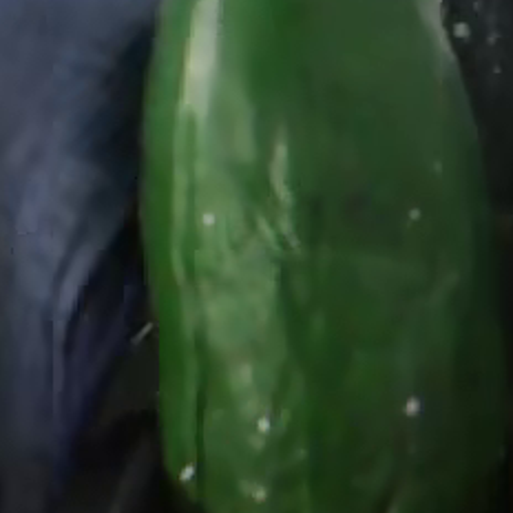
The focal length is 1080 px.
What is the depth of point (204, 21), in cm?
9.5
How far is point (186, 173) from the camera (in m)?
0.094
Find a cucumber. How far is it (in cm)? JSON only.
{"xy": [319, 224], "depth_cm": 9.2}
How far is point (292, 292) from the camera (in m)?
0.091
